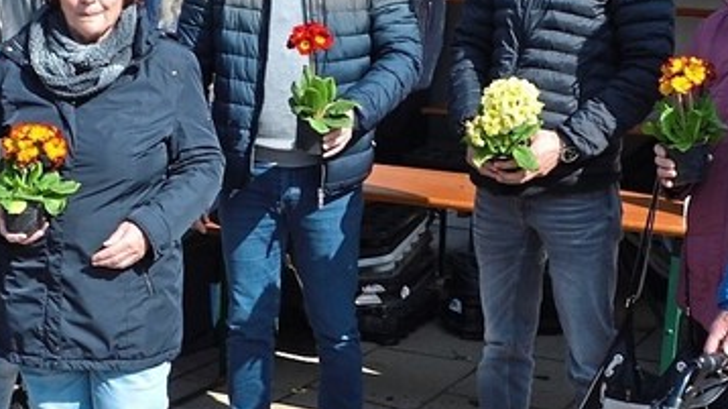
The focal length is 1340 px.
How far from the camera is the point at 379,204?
19.6 feet

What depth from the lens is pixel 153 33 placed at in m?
3.62

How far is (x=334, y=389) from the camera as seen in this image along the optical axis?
4.13m

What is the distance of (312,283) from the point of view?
4.07 metres

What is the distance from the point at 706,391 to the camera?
268cm

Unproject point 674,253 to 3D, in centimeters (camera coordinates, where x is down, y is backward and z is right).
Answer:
(17, -450, 105)

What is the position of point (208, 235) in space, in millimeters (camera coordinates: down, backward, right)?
(117, -5197, -597)

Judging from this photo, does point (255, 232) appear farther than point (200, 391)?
No

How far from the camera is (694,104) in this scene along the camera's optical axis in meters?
3.19

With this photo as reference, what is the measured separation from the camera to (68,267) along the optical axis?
3.46m

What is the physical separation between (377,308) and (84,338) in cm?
247

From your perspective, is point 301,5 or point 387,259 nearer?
point 301,5

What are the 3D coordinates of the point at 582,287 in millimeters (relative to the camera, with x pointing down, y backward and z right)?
(228, -3635, 598)

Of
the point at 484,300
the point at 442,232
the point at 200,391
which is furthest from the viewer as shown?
the point at 442,232

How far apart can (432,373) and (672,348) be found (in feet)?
4.18

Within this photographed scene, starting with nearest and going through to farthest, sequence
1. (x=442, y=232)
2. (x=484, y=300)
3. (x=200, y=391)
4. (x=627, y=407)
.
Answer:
1. (x=627, y=407)
2. (x=484, y=300)
3. (x=200, y=391)
4. (x=442, y=232)

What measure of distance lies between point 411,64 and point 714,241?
45.2 inches

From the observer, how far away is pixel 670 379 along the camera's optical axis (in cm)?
285

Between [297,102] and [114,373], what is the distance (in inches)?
34.5

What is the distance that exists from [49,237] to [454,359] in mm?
2643

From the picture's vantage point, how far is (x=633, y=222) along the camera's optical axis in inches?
186

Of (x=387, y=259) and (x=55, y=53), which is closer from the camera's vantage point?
(x=55, y=53)

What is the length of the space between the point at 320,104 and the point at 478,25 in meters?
0.51
